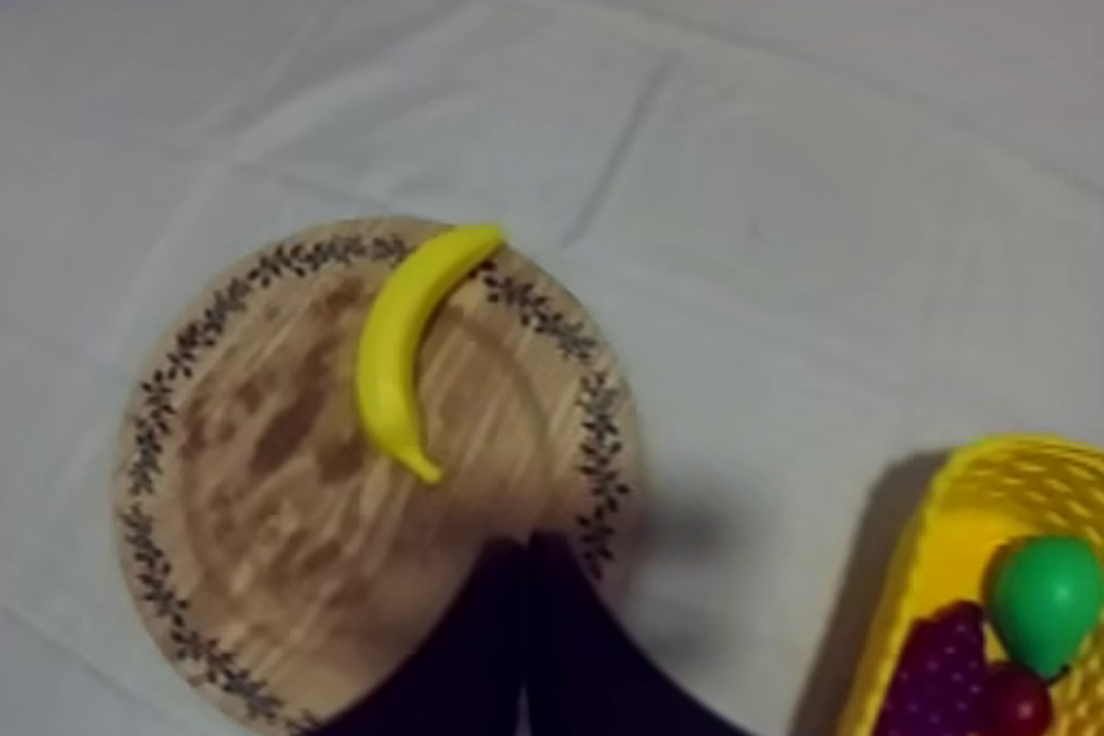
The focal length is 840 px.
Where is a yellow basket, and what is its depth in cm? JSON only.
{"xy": [1024, 485], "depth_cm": 40.0}
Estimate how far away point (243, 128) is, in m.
0.543
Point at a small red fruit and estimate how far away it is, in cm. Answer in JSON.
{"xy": [1014, 706], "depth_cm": 36.9}
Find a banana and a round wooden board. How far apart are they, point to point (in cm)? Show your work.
Banana: at (444, 258), depth ≈ 45.7 cm
Round wooden board: at (297, 553), depth ≈ 44.4 cm
Difference across the image ≈ 18.2 cm
Depth difference = 45.7 − 44.4 = 1.3 cm
Distance = √(difference across the image² + depth difference²) = √(18.2² + 1.3²) = 18.2 cm
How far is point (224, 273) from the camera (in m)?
0.492
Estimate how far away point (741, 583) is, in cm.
43.4
